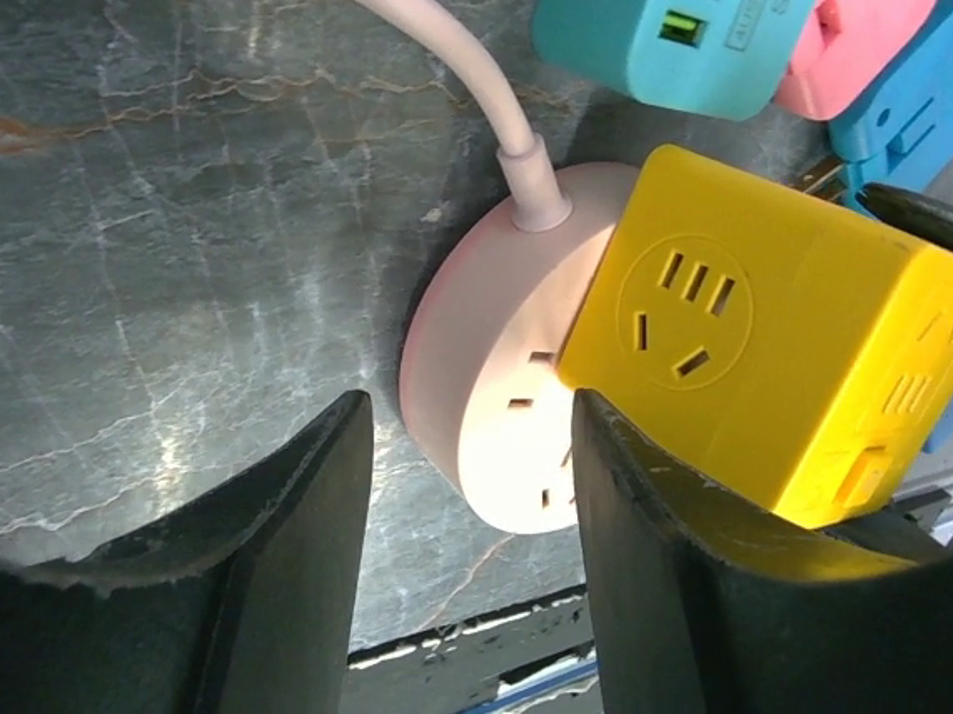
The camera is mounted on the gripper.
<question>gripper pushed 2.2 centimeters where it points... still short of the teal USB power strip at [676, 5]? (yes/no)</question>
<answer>yes</answer>
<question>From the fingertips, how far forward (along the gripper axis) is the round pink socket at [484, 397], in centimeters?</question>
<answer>0.8 centimeters</answer>
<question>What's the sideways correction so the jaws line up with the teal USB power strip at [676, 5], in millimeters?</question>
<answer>right 39 millimeters</answer>
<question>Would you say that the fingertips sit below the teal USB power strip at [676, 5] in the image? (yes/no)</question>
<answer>yes</answer>
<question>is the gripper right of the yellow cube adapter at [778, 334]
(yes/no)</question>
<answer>no</answer>
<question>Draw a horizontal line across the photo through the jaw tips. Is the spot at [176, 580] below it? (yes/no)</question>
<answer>yes</answer>
